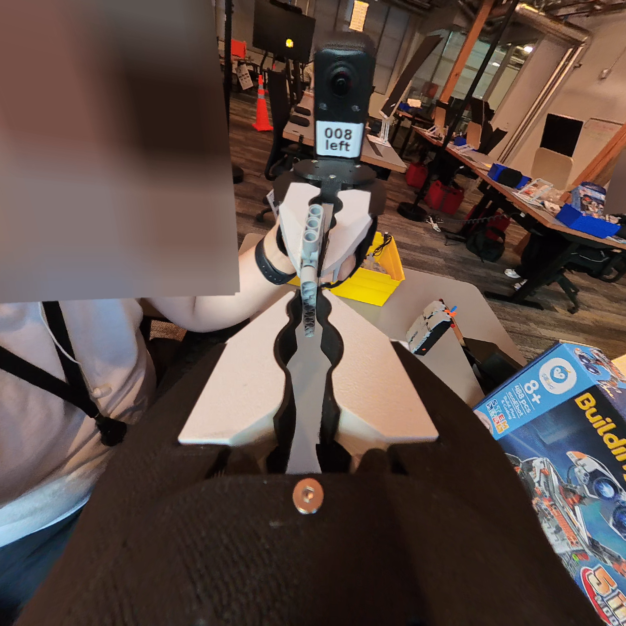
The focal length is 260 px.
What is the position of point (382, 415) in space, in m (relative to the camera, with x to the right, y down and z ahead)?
(0.018, 0.027, 0.069)

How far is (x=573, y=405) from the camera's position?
0.310 metres

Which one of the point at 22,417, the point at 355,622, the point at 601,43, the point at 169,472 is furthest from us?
the point at 601,43

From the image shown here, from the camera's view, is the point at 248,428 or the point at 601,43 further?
the point at 601,43

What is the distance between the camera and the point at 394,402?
0.239 ft

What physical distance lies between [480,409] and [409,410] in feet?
1.570

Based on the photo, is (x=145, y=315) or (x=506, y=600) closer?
(x=506, y=600)

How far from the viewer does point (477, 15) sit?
15.299 feet

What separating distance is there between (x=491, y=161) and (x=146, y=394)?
13.496ft

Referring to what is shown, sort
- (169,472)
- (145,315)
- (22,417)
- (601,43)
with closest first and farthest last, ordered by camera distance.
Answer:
(169,472) < (22,417) < (145,315) < (601,43)

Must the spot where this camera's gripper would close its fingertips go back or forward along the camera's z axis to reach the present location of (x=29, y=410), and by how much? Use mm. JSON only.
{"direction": "forward", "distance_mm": 103}

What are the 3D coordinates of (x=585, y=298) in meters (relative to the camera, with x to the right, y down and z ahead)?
(2.920, -0.159, 2.812)

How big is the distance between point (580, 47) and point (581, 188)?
18.634 ft

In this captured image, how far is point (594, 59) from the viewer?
4.616 metres

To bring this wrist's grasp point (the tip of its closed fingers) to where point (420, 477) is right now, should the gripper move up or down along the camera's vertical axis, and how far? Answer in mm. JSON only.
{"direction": "down", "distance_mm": 49}

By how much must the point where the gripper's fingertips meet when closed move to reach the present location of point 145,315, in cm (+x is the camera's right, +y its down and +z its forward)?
(-37.4, 1.9, 43.6)

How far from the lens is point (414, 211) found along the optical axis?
3249 millimetres

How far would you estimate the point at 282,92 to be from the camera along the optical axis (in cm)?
184.7

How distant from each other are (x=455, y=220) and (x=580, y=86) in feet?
13.995

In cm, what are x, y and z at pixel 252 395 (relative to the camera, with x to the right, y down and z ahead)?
(-1.7, 2.4, 7.5)

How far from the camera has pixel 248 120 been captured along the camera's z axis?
4785mm

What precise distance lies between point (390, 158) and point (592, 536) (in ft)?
5.927

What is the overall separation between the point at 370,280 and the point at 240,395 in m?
0.567

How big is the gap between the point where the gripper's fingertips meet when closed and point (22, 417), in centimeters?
31.3

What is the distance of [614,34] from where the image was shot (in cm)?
437.9

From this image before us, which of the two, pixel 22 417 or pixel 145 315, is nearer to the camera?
pixel 22 417

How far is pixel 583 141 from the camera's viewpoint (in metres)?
4.590
